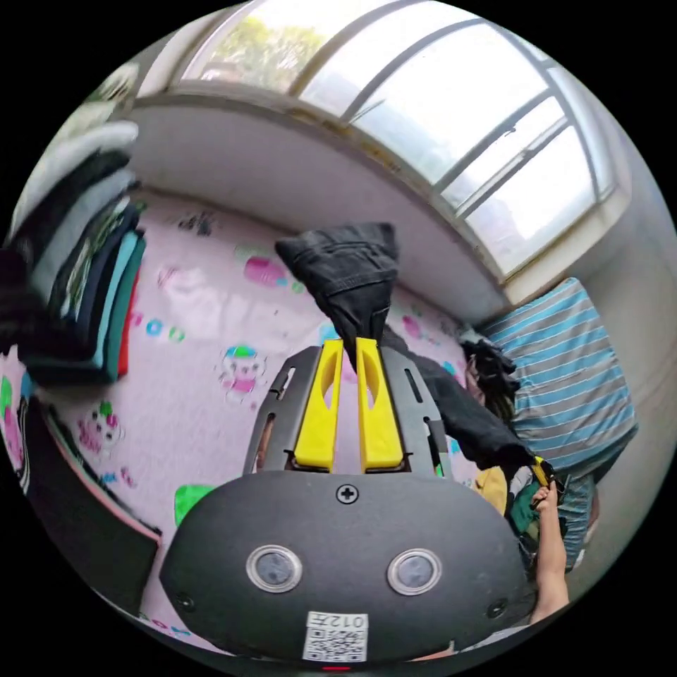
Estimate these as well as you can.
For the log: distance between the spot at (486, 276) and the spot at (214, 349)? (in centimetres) ~159.6 cm
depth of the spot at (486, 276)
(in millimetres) I'd say 1142 mm.
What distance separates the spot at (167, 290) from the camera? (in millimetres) The depth is 435 mm.
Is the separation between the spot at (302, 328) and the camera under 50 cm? no
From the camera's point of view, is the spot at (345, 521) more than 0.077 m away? no
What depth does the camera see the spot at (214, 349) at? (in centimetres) Roughly 45.4 cm from the viewpoint.
